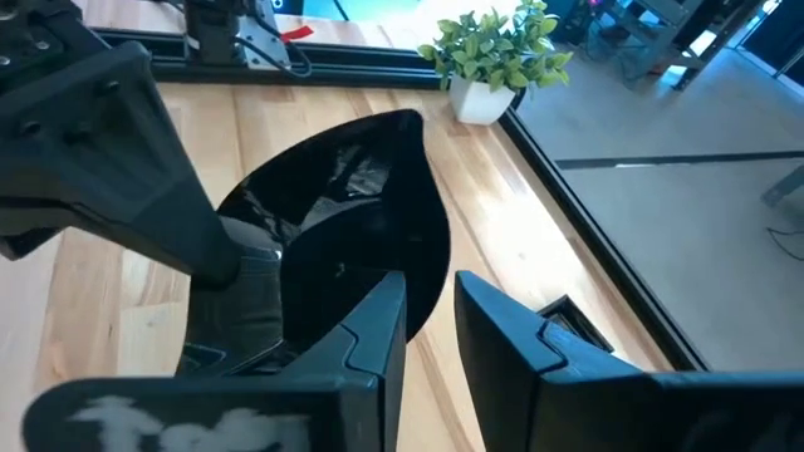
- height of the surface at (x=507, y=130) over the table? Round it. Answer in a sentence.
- It's 0.00 m up.
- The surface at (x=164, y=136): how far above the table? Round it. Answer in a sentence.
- It's 0.20 m up.
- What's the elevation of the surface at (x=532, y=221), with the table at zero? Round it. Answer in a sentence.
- Its height is 0.00 m.
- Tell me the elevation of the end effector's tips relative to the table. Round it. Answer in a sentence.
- I'd estimate 0.21 m.
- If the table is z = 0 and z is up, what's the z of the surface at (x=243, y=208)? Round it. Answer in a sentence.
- It's 0.18 m up.
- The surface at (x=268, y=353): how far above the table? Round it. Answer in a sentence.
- Its height is 0.17 m.
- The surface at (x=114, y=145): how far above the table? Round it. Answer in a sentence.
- It's 0.20 m up.
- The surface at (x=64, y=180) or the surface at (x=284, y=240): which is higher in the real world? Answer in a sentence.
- It's the surface at (x=64, y=180).
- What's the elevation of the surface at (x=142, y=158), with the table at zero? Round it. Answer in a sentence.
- Its height is 0.20 m.
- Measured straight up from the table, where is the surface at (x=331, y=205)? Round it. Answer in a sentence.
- Its height is 0.19 m.
